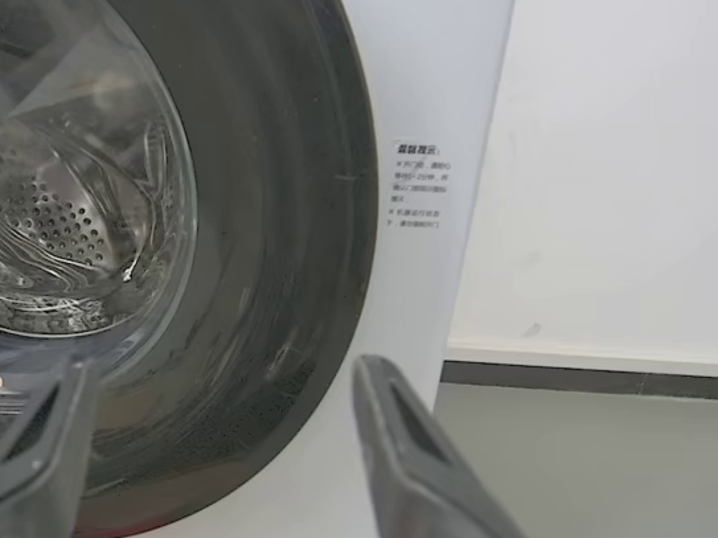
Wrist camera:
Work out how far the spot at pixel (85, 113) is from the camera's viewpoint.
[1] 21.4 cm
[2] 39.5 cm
[2] 39.5 cm

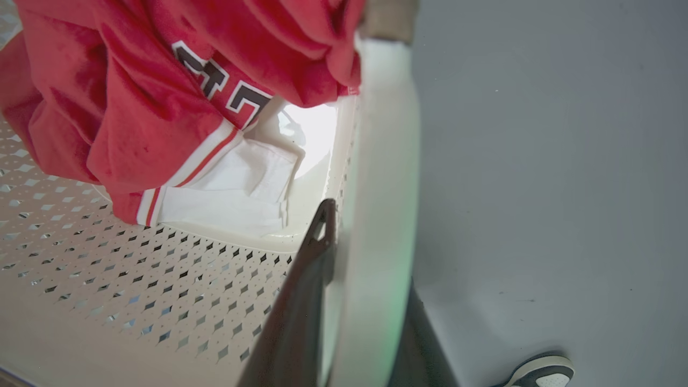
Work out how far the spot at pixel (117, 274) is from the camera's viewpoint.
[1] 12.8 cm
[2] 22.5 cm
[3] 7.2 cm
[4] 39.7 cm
[2] 22.5 cm

